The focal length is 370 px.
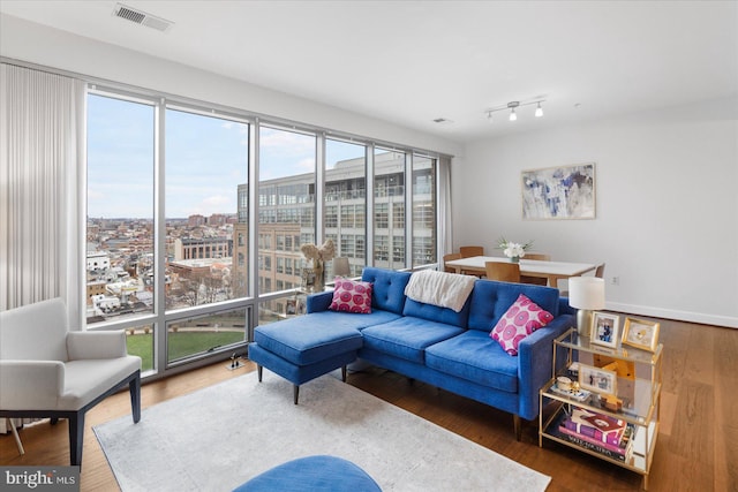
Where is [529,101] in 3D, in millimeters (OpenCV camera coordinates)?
(1972, -1767, 4480)

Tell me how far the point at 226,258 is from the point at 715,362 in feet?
16.1

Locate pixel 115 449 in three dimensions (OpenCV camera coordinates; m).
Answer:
(-1.52, 1.22, 2.19)

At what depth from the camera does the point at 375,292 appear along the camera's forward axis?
3773 mm

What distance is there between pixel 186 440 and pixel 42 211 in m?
1.93

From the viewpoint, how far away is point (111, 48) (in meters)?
2.93

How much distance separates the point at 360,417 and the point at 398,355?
20.6 inches

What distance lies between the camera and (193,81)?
3.40m

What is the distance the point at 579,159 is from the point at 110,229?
6.07 meters

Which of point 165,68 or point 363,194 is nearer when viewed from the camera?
point 165,68

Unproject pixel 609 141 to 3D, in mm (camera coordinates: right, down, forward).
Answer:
(3498, -1527, 5316)

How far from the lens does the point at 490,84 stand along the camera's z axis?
154 inches

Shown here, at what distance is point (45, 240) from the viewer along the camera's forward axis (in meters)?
2.64

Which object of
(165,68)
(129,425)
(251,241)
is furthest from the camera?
(251,241)

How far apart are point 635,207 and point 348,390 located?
15.8ft

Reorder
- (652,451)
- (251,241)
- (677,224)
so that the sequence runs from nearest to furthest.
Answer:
1. (652,451)
2. (251,241)
3. (677,224)

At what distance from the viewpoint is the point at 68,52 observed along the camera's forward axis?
2732 millimetres

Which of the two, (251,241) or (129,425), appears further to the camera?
(251,241)

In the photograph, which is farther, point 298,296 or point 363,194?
point 363,194

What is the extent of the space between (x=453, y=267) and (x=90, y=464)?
4.25 metres

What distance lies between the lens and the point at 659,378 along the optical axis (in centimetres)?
218

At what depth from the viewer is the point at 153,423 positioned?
8.14 feet

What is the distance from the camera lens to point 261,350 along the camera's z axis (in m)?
2.97
